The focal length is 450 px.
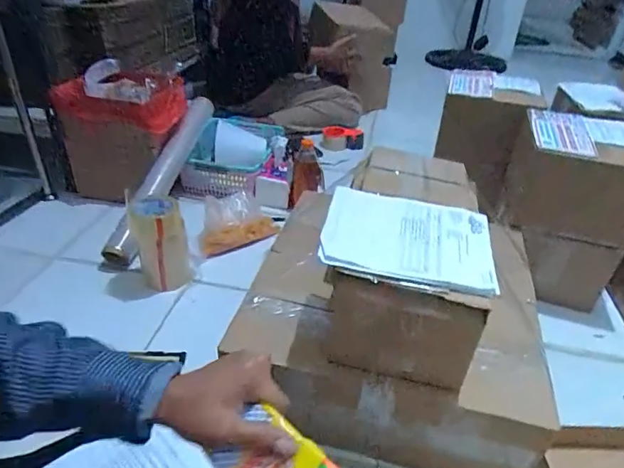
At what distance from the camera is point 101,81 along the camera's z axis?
1264 millimetres

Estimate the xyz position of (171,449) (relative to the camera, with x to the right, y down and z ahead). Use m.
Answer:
(-0.162, 0.250, 0.525)

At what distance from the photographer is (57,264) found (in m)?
1.04

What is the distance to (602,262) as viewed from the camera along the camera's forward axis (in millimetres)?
925

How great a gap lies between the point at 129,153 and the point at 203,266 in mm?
409

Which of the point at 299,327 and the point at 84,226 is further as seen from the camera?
the point at 84,226

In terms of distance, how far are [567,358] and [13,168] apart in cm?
143.6

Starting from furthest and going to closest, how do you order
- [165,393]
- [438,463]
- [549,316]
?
[549,316], [438,463], [165,393]

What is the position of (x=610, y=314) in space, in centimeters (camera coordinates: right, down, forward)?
(64.5, 17.2, 96.2)

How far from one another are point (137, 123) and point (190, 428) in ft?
3.15

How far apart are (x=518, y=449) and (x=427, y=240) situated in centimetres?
30.1

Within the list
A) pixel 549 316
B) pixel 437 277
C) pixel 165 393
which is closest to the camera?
pixel 165 393

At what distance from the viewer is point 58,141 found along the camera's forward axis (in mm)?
1243

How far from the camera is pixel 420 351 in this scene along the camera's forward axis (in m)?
0.55

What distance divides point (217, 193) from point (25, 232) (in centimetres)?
47.6

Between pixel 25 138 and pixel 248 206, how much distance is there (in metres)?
0.67

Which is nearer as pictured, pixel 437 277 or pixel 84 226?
pixel 437 277

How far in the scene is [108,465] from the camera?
0.50 m

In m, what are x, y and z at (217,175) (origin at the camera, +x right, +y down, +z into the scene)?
(-0.259, -0.161, 1.244)

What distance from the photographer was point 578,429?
0.69m

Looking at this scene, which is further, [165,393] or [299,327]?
[299,327]

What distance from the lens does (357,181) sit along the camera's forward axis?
0.75m

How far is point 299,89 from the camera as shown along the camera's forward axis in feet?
6.15
